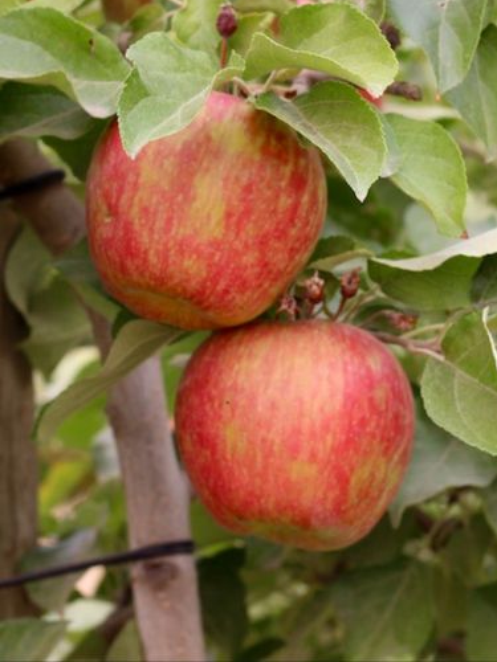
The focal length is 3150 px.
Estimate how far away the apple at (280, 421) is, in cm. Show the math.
Edges: (174, 431), (414, 431)
Physical span ≈ 7.5 cm
Span in the image = 414 − 174 = 240 px
Distance from the camera = focal length × physical span / span in the image = 3150 × 7.5 / 240 = 98.4 cm
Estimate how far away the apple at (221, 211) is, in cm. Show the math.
Edges: (85, 211), (325, 211)
Physical span ≈ 7.4 cm
Span in the image = 325 − 85 = 240 px
Distance from the camera = focal length × physical span / span in the image = 3150 × 7.4 / 240 = 97.1 cm
